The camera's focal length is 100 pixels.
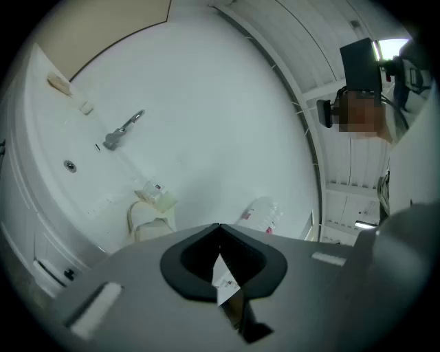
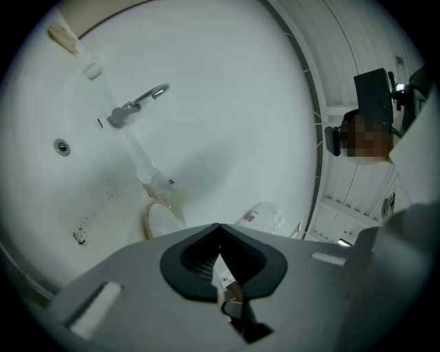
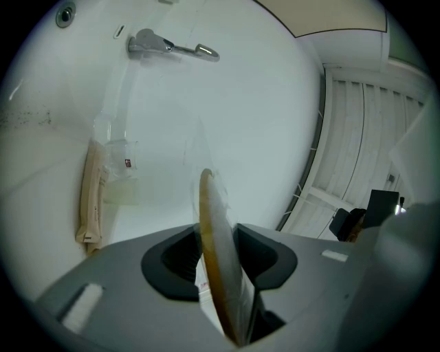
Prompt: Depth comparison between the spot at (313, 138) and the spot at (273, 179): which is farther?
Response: spot at (313, 138)

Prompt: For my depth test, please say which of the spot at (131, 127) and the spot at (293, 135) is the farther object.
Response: spot at (293, 135)

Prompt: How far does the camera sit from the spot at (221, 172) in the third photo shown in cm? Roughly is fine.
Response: 49

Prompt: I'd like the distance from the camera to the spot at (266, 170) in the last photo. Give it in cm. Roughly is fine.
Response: 69

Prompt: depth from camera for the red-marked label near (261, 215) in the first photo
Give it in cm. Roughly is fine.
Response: 68

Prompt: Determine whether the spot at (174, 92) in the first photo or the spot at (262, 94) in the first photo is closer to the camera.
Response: spot at (174, 92) in the first photo

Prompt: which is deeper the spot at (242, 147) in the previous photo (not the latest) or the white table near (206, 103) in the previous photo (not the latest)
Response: spot at (242, 147) in the previous photo (not the latest)

